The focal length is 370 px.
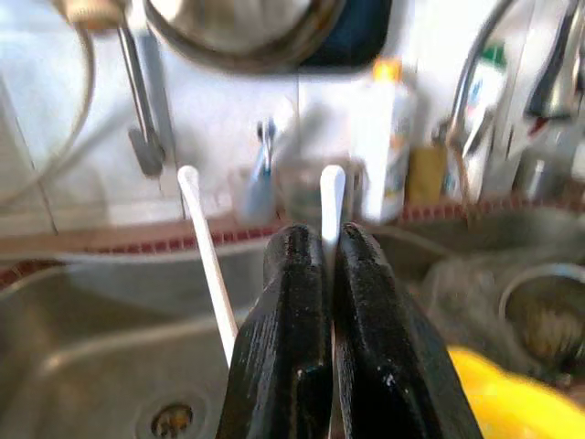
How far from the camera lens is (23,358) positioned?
0.469 metres

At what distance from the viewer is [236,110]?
0.540 metres

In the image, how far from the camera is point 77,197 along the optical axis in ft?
1.777

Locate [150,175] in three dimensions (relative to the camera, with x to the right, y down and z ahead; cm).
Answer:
(-18.8, -5.7, 48.4)

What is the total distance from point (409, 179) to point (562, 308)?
0.308 metres

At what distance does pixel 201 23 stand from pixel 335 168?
42.2 cm

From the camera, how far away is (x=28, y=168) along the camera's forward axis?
1.670 feet

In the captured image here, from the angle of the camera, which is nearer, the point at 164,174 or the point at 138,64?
the point at 138,64

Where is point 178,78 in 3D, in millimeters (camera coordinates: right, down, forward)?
(-157, -192, 503)

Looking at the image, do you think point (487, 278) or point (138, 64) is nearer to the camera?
point (138, 64)

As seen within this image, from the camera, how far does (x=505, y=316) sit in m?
0.541

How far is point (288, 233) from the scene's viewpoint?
9.2cm

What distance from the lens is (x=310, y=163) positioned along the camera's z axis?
567 millimetres

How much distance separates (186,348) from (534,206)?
633 millimetres

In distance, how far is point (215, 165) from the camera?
57.0 centimetres

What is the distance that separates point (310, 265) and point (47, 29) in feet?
1.771

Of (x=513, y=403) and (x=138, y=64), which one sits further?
(x=138, y=64)
